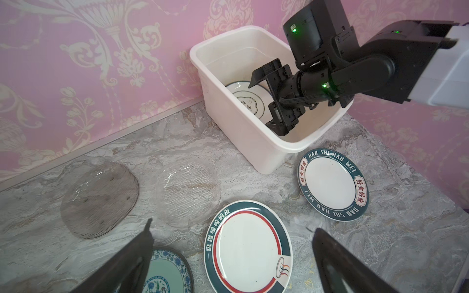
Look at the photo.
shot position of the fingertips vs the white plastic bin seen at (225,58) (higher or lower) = lower
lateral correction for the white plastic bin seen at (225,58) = left
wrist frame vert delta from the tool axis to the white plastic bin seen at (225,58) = up by 0.081 m
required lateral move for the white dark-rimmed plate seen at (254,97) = right
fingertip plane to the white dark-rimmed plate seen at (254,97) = 0.426 m
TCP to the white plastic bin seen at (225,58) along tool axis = 0.425 m
